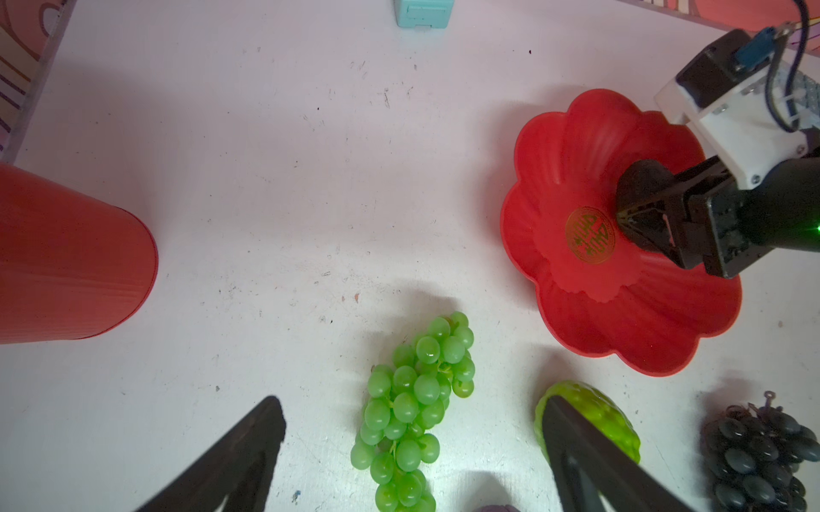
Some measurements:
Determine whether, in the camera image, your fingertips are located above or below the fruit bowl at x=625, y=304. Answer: The fingertips appear below the fruit bowl at x=625, y=304 in the camera image.
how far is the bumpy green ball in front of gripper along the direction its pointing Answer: The axial distance from the jaws to the bumpy green ball is 3.7 inches.
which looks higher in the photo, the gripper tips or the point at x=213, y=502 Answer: The gripper tips are higher in the photo.
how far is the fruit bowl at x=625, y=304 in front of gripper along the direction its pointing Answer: The axial distance from the jaws to the fruit bowl is 7.2 inches.
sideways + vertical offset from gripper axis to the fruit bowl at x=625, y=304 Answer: The in-plane displacement from the gripper axis to the fruit bowl at x=625, y=304 amounts to 8.9 inches to the right and 3.7 inches down.
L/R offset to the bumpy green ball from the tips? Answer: The lateral offset of the bumpy green ball from the gripper fingertips is 5.9 inches to the right.
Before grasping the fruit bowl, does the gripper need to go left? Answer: No.
